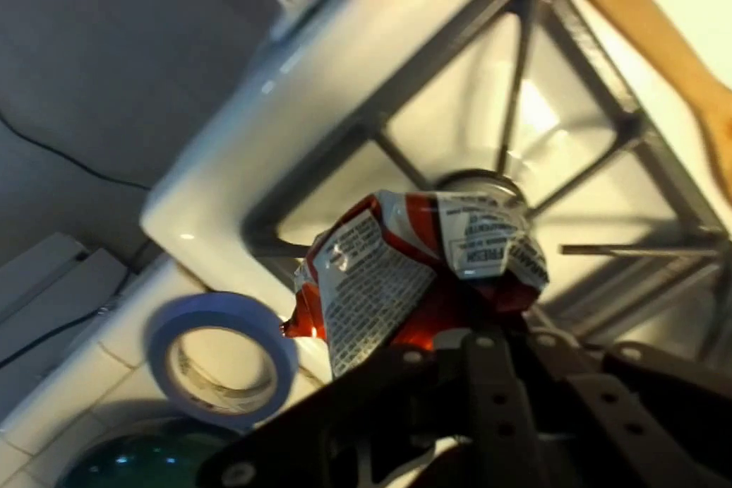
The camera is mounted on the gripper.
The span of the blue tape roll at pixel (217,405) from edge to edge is 10.8 centimeters.
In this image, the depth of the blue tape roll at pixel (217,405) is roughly 40.3 centimeters.
